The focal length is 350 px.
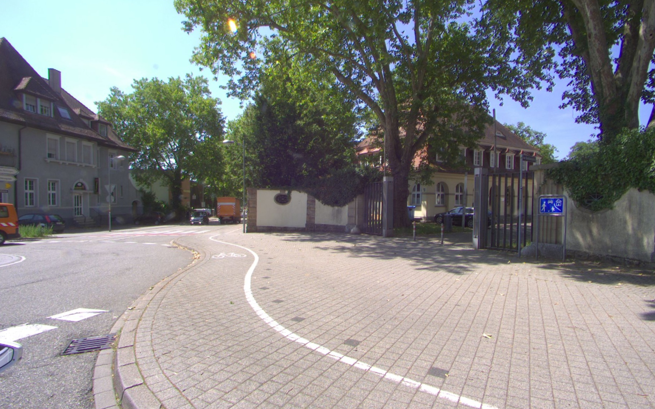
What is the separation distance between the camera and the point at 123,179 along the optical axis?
134 ft

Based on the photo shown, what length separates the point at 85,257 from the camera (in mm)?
10908

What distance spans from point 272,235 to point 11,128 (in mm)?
23565

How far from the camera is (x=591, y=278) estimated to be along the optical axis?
24.0ft

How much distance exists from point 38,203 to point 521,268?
35451 mm

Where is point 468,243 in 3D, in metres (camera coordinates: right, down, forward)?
(6.23, 1.67, 15.22)

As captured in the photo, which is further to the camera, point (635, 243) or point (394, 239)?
point (394, 239)

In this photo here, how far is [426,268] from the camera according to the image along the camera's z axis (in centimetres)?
884

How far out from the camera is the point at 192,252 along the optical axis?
12.6 meters

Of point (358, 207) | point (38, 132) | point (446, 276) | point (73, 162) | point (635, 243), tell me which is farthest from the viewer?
point (73, 162)

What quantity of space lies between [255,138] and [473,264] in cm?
1627

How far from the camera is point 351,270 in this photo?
330 inches

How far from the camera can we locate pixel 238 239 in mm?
16630

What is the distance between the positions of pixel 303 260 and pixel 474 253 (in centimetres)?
621

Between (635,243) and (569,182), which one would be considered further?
(569,182)

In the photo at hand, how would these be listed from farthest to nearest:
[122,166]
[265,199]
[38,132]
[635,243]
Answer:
[122,166]
[38,132]
[265,199]
[635,243]

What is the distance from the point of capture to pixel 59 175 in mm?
30852

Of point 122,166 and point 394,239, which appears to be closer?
point 394,239

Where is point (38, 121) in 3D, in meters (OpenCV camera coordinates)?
(-23.50, -6.50, 28.43)

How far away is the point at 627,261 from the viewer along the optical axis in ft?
29.1

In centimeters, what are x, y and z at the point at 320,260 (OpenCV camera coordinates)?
(-21, 156, 994)

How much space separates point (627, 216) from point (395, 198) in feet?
42.4

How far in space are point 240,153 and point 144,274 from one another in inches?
645
